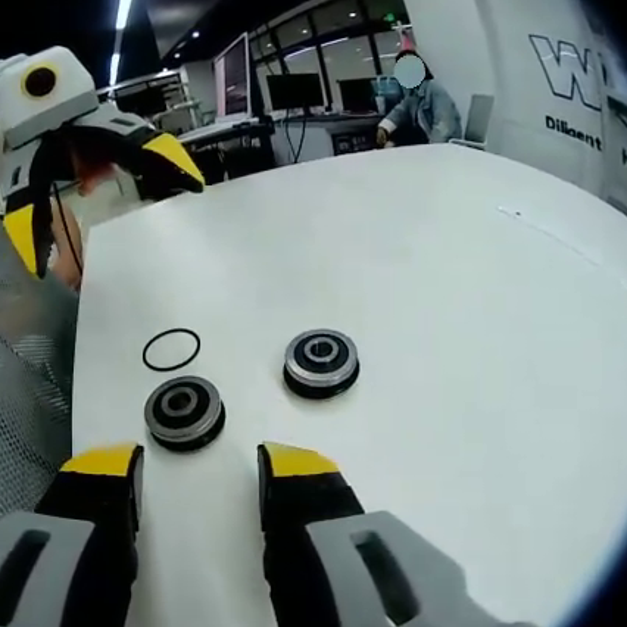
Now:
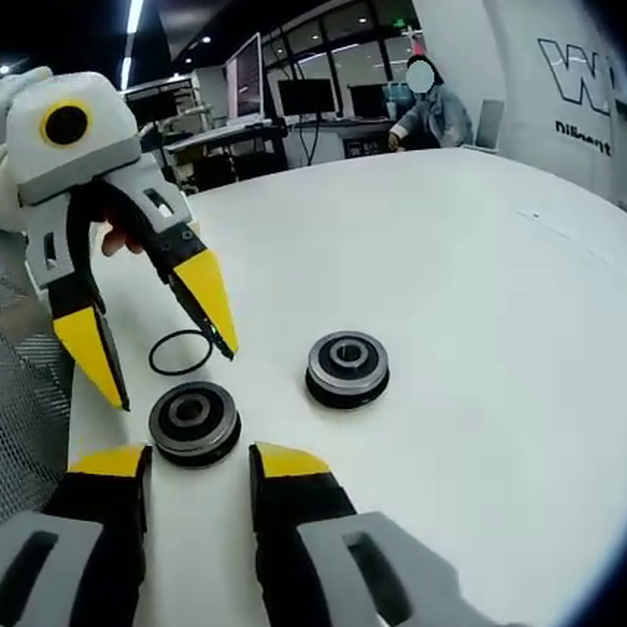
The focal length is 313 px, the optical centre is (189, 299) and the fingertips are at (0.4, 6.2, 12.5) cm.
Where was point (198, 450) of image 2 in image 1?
[187, 436]
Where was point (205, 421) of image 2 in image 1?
[193, 411]
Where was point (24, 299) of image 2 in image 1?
[19, 299]
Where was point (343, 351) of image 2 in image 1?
[316, 347]
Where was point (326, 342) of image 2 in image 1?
[301, 339]
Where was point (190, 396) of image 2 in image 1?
[180, 389]
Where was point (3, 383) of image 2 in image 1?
[5, 382]
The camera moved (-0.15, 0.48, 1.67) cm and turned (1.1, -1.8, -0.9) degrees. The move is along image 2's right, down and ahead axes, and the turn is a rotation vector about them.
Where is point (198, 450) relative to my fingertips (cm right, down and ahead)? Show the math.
In image 1: (187, 436)
Lens distortion: too large to triangulate
Estimated depth ≈ 12.3 cm
Right of the camera ≈ 0.4 cm
Down from the camera ≈ 6.5 cm
Offset = (right, down, depth) - fingertips = (0.4, 6.5, 12.3) - (0.4, 6.2, 12.5) = (0.0, 0.3, -0.2) cm
Would the fingertips close on that exact spot? yes
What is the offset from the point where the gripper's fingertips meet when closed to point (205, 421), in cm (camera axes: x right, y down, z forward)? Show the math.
In image 1: (193, 411)
Lens distortion: small
Without the rotation = (193, 411) rotated by (-1.1, 1.8, 0.9) degrees = (201, 418)
Disparity in x = 201 - 205 = -4 px, too small to triangulate
Estimated depth ≈ 13.1 cm
Right of the camera ≈ 0.7 cm
Down from the camera ≈ 5.4 cm
Offset = (right, down, depth) - fingertips = (0.7, 5.4, 13.1) - (0.4, 6.2, 12.5) = (0.3, -0.8, 0.6) cm
Would the fingertips close on that exact spot? maybe
